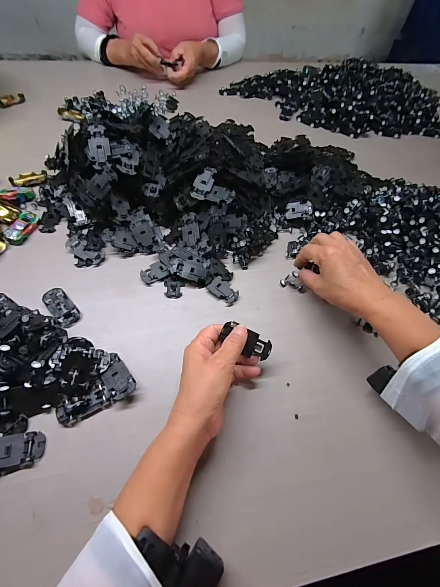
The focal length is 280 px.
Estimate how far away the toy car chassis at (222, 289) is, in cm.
41.9
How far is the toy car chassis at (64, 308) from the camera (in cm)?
38.7
